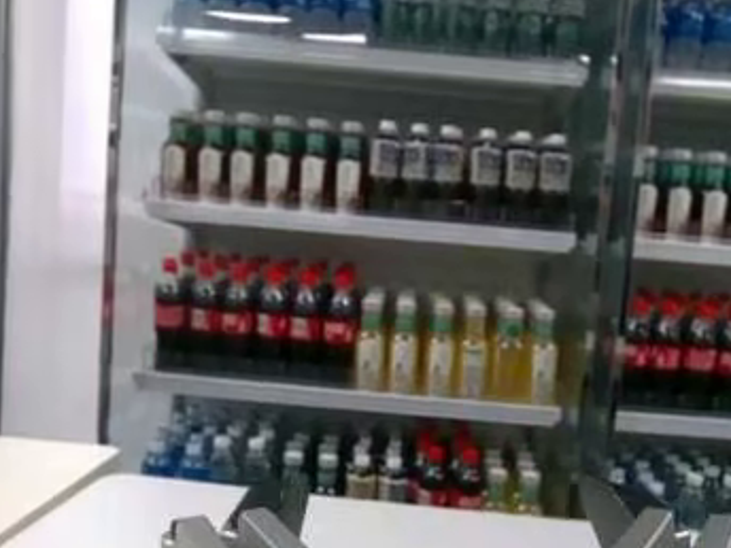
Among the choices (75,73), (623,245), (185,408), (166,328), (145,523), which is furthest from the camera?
(75,73)

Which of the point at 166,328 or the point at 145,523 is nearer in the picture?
the point at 145,523

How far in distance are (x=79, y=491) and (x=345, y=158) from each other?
0.992 metres

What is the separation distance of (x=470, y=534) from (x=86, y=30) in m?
2.032

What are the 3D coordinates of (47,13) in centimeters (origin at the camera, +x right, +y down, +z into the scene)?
(-92.8, -75.8, 215.1)

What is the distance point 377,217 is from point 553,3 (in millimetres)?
583

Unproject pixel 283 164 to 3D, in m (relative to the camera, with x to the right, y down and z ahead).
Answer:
(-0.167, -0.225, 1.489)

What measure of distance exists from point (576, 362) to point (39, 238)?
1641mm

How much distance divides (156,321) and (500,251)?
0.838 meters

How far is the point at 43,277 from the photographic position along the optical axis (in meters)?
2.171

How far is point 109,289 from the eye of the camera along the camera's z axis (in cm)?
138.9

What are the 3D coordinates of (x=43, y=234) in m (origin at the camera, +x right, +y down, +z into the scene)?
(-0.967, -0.115, 2.168)

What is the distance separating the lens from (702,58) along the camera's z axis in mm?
1490

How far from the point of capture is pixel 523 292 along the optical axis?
1.759 meters

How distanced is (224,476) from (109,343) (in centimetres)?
36.1

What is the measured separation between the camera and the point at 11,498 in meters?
0.604

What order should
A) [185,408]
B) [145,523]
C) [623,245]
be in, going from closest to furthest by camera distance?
1. [145,523]
2. [623,245]
3. [185,408]

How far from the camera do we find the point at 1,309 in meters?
2.159

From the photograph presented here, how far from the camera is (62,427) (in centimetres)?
217.7

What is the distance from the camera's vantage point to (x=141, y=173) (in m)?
1.473

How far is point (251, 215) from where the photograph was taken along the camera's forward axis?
4.809ft

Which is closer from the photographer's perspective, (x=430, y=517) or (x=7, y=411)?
(x=430, y=517)

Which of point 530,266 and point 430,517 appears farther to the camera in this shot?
point 530,266
